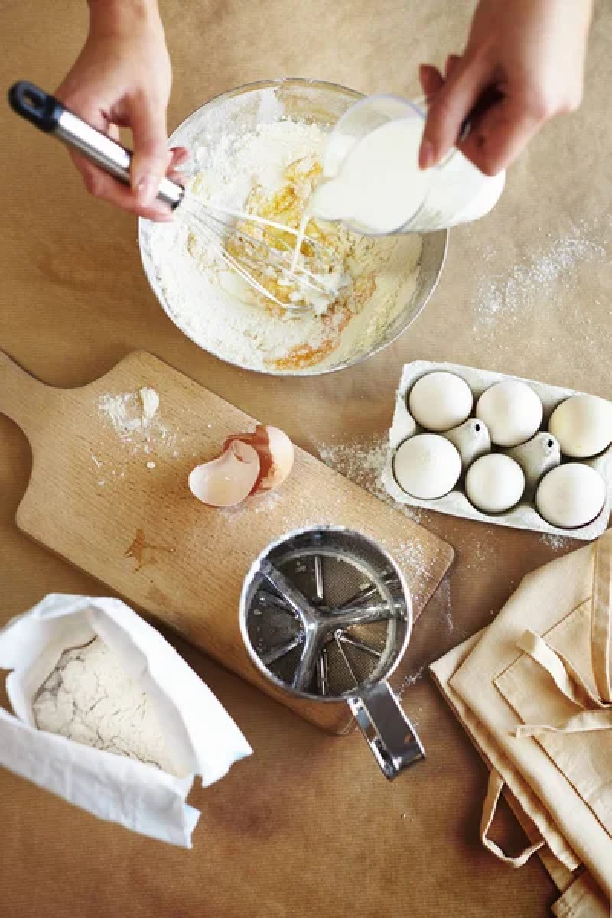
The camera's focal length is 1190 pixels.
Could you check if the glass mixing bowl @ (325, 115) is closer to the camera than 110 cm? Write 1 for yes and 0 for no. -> 1
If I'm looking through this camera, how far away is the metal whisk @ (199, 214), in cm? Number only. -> 78.4
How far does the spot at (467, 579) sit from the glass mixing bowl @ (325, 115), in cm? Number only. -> 32.2
